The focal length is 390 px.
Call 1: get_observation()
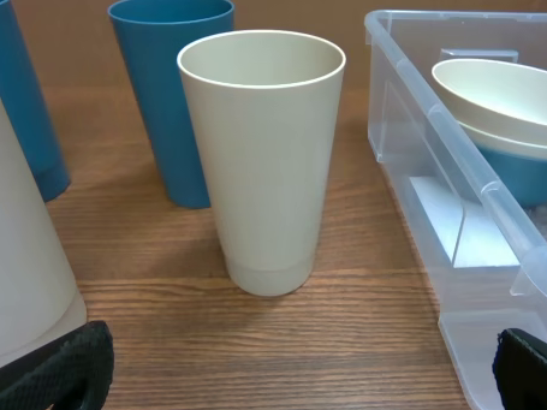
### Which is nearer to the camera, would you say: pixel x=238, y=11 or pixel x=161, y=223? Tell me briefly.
Pixel x=161, y=223 is closest.

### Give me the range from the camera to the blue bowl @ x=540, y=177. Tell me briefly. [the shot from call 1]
The blue bowl @ x=540, y=177 sits about 29.9 cm away.

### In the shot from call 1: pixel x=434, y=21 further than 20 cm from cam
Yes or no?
Yes

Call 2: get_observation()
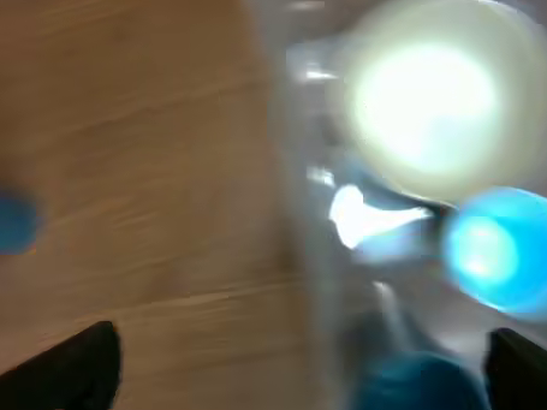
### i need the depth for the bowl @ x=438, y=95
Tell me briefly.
Roughly 35.5 cm from the viewpoint.

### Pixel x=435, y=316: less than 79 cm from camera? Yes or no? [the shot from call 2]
Yes

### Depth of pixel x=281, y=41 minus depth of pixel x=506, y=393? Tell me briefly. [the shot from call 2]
by 34.2 cm

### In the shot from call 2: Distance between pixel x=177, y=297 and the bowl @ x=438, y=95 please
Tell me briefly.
I'd say 33.6 cm.

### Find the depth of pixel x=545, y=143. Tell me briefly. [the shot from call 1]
Depth: 27.7 cm.

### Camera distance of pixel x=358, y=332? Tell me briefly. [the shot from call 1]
Maybe 26.5 cm.

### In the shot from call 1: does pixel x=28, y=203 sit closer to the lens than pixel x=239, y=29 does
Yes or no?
Yes

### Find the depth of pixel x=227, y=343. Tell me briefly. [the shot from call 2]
It's about 41.7 cm away.

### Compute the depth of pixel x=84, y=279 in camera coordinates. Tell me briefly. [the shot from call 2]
Its depth is about 45.1 cm.

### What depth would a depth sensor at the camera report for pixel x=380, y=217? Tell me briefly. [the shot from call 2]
It's about 39.2 cm away.

